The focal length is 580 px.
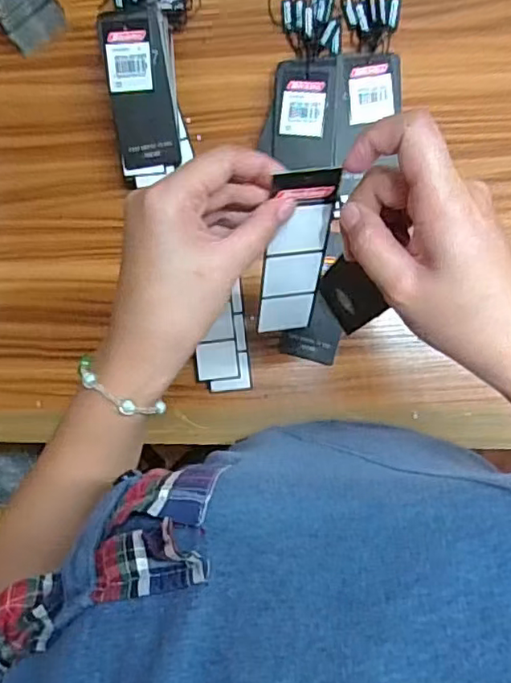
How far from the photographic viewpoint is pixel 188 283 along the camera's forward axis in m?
0.285

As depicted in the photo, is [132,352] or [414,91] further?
[414,91]

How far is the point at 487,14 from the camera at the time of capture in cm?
53.7

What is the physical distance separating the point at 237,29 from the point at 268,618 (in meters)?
0.511

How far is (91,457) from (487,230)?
0.217 metres

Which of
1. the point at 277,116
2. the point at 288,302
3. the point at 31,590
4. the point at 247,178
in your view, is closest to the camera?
the point at 31,590

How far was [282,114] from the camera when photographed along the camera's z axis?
0.504 metres

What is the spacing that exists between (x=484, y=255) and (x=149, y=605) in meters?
0.195

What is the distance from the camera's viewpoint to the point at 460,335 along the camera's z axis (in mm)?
269

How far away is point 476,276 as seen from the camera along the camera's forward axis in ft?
0.855

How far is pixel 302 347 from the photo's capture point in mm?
507

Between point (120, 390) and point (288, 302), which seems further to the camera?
point (288, 302)

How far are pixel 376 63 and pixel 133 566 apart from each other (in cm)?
45.2

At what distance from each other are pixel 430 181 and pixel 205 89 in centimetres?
34.2

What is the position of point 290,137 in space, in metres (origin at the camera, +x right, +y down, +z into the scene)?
(0.028, -0.168, 0.506)

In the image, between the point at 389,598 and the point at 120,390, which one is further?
the point at 120,390

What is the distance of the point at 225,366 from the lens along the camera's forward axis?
50.4cm

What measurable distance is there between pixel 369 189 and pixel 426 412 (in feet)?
0.851

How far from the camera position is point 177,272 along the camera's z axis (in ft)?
0.929

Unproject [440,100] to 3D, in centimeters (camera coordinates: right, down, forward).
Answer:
(15.6, -20.2, 52.6)

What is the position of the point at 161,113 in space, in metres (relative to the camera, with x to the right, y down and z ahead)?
(-0.078, -0.185, 0.491)

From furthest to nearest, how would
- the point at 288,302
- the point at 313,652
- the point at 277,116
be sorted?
the point at 277,116, the point at 288,302, the point at 313,652

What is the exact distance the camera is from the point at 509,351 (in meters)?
0.265
